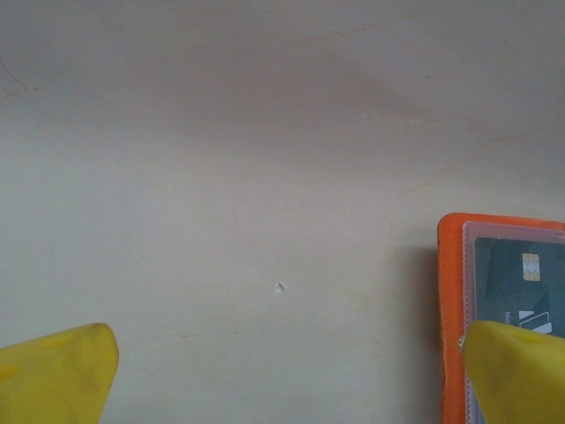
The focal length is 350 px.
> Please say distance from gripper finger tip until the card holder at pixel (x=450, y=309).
86 mm
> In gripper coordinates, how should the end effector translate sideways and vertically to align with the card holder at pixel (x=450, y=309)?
Right 68 mm / down 28 mm
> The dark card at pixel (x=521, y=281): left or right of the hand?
Right
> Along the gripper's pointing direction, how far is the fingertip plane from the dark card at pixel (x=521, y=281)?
50 mm
